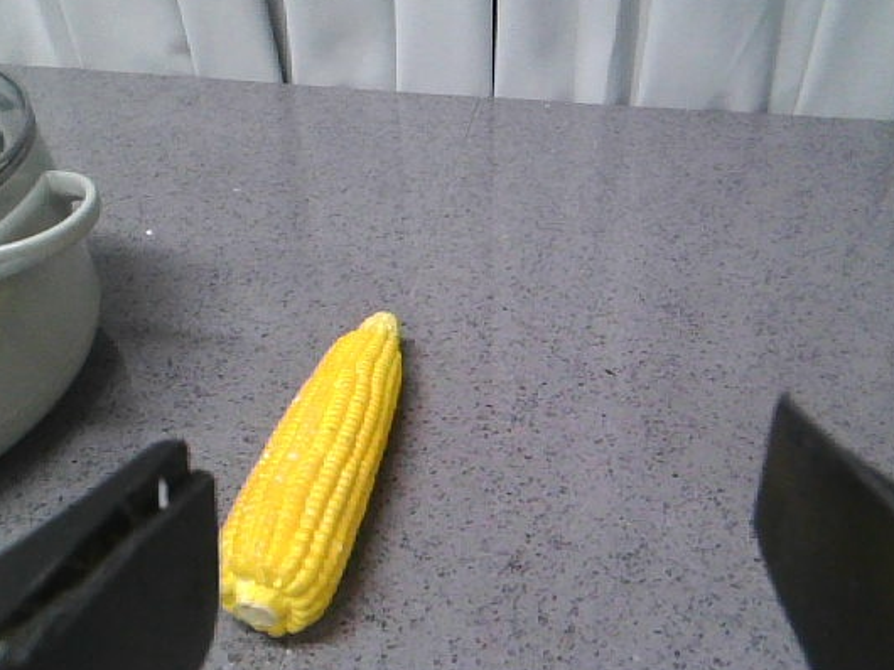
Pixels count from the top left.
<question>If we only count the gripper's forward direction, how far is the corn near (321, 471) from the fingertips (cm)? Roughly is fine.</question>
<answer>19 cm</answer>
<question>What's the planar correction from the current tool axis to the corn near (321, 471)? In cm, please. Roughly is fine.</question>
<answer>Left 6 cm, down 13 cm</answer>
